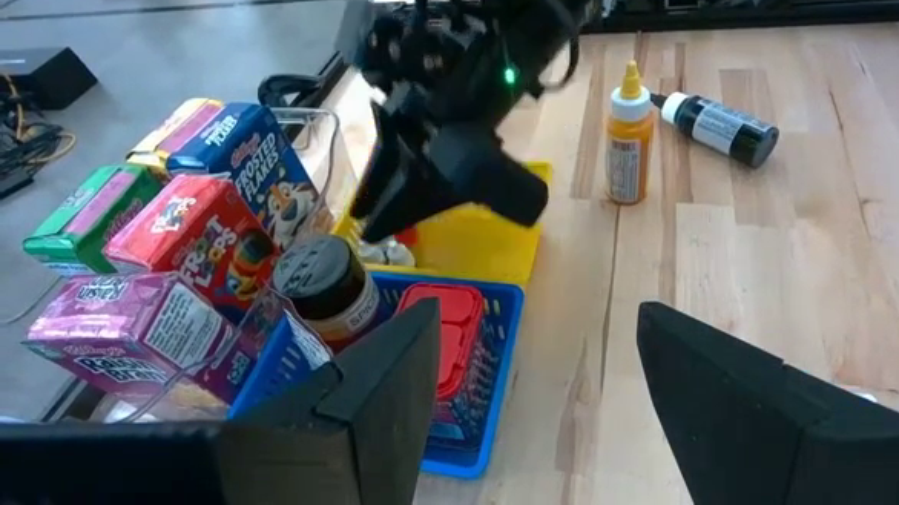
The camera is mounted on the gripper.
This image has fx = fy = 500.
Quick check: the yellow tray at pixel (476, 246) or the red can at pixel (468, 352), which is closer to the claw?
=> red can
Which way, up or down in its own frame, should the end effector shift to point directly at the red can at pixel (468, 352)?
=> down
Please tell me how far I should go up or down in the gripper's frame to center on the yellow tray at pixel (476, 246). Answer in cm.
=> 9.2 down
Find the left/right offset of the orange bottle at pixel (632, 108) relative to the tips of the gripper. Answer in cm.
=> 8.4 right
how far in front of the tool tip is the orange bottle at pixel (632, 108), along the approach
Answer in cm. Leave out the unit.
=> 25.5
